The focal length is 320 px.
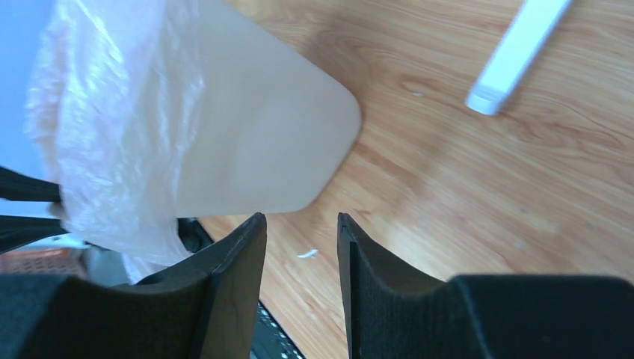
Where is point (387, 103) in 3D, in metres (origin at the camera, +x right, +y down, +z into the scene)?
(0.087, -0.088, 0.381)

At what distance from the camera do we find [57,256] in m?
0.876

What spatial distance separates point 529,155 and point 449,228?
9.9cm

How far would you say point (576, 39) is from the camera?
0.908 feet

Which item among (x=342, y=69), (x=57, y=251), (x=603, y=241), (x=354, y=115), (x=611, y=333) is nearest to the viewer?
(x=611, y=333)

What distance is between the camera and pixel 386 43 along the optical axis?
39.0cm

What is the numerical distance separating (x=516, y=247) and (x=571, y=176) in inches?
2.98

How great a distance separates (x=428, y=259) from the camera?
33.5 cm

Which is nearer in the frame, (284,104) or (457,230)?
(284,104)

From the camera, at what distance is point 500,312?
3.1 centimetres

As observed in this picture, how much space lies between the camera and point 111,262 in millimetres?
804

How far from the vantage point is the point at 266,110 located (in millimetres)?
283

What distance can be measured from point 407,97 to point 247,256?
0.315m

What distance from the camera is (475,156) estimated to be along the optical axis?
31.7cm

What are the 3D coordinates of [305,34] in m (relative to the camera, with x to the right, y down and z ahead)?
(-0.013, -0.211, 0.474)

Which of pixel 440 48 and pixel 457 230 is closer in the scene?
pixel 457 230

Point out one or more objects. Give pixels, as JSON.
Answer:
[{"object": "bag", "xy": [113, 127]}]

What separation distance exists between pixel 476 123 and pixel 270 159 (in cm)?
20.9
